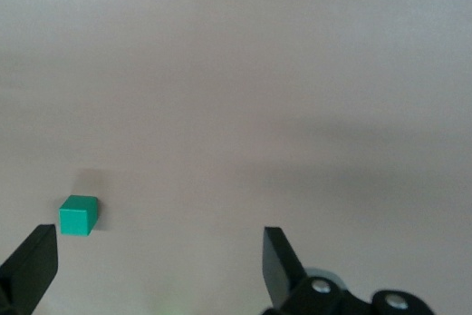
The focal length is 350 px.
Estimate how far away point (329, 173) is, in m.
0.588
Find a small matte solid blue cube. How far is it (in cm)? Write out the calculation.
Location: (79, 211)
Endpoints: (78, 195), (78, 235)
Size in pixels = 235 − 195 = 40 px
Actual size ≈ 6.7 cm
Distance = focal length × actual size / size in pixels = 350 × 6.7 / 40 = 58.6 cm
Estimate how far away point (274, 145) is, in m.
0.583
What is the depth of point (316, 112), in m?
0.567
